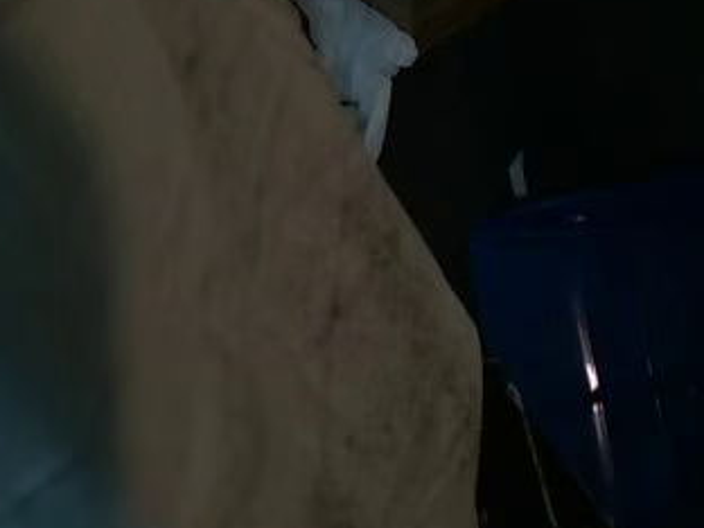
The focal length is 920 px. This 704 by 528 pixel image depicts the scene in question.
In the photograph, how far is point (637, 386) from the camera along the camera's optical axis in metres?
0.609

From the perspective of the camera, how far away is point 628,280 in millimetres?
625

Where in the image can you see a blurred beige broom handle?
[132,278]

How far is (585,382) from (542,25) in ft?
0.851

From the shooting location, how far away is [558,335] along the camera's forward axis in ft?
2.034

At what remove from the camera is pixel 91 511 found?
7.2cm

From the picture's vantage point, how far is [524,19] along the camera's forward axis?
671 millimetres

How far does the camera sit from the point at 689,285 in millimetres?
622

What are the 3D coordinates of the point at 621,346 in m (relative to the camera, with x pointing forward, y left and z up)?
(0.616, -0.178, -0.055)

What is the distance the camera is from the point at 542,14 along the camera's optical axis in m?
0.672

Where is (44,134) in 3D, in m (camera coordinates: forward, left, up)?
(0.087, 0.030, 0.013)

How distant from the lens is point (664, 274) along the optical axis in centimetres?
62.5
